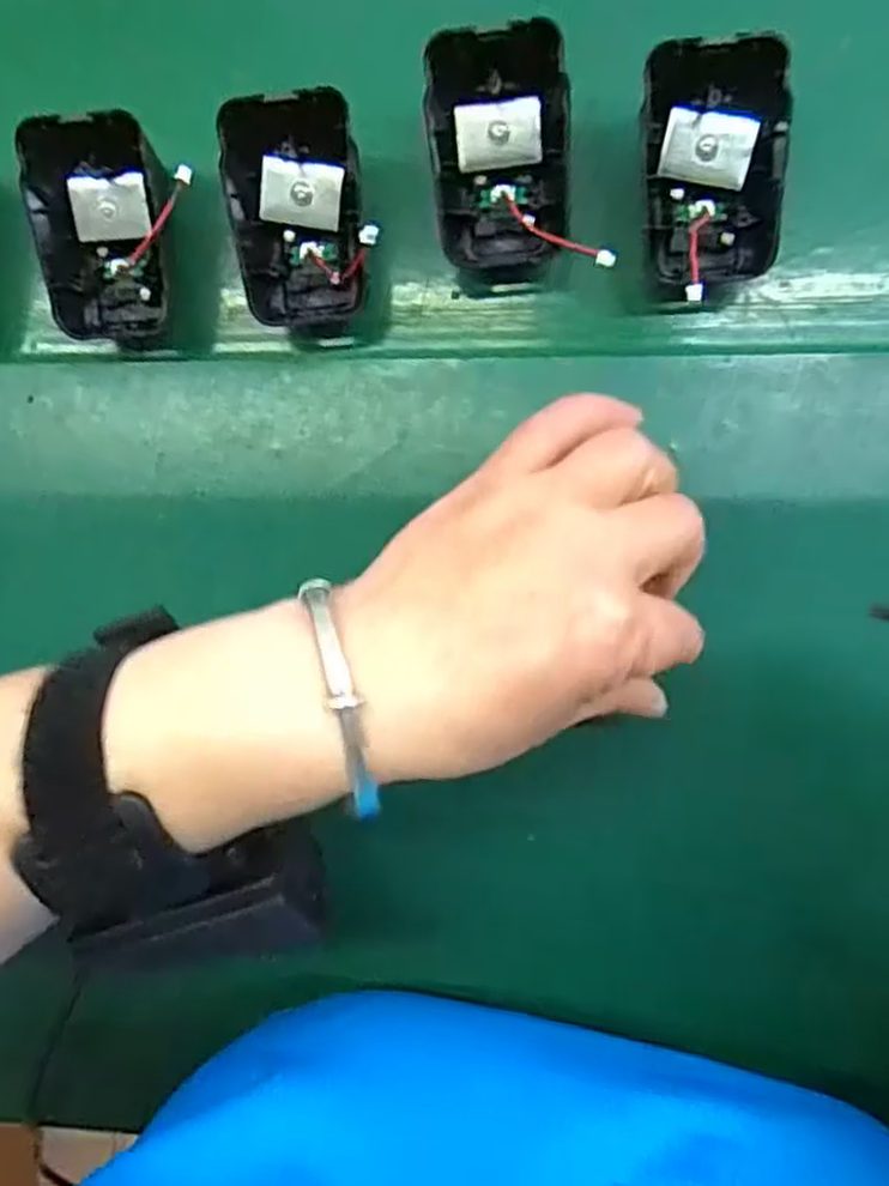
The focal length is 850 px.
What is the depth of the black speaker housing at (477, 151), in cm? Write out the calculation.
Edges: (487, 29), (520, 285)
Physical size ≈ 8.6 cm
Apparent size = √((520 - 487)² + (285 - 29)²) = 258 px
Distance = focal length × physical size / apparent size = 850 × 8.6 / 258 = 28.3 cm
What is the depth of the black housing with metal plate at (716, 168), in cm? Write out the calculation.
Edges: (699, 37), (699, 303)
Physical size ≈ 8.5 cm
Apparent size = 303 - 37 = 266 px
Distance = focal length × physical size / apparent size = 850 × 8.5 / 266 = 27.2 cm
